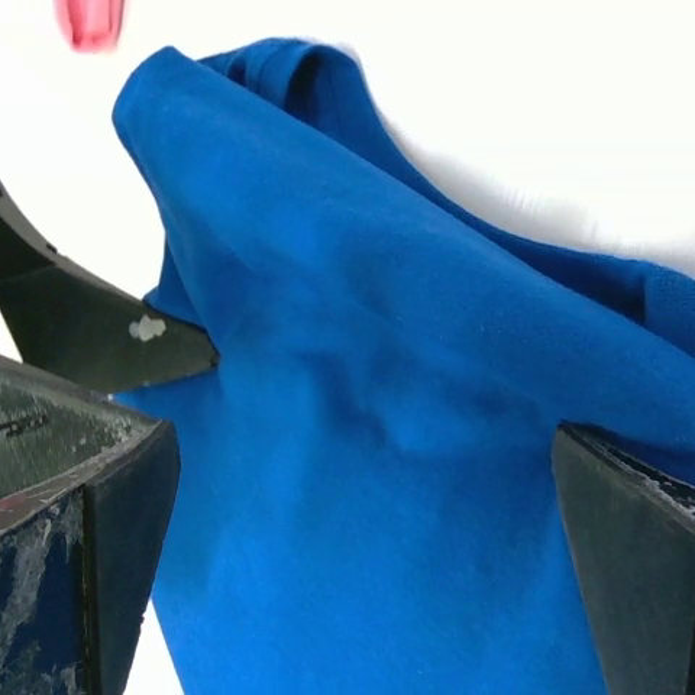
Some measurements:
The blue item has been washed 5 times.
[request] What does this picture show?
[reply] A close-up from a gripper's camera shows a folded blue cloth on a white surface, with worn dark gripper parts at the edges and a bit of something pinkish-red at the top left.
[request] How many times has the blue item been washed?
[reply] 5 times
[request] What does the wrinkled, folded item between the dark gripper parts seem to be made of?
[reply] It seems to be made of soft fabric.
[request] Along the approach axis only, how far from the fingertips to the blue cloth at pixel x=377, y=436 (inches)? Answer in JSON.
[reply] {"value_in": 0.6}
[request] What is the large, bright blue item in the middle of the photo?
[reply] A piece of cloth
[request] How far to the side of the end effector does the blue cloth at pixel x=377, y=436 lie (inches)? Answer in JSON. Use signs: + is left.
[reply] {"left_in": -0.1}
